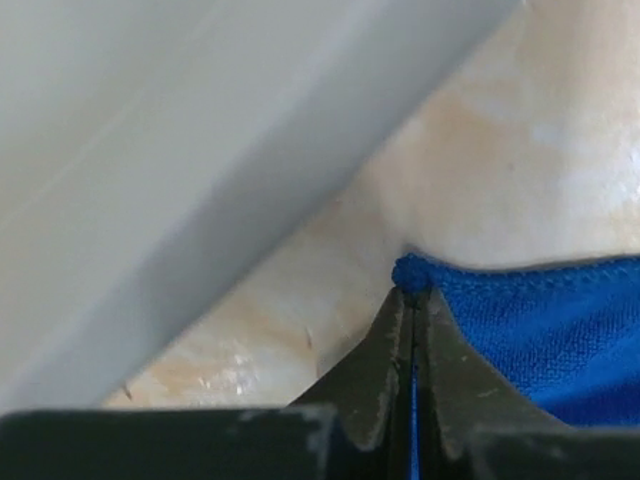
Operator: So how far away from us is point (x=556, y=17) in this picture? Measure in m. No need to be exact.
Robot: 0.11
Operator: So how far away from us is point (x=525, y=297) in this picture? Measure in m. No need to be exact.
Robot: 0.15
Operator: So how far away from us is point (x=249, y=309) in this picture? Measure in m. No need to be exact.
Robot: 0.16
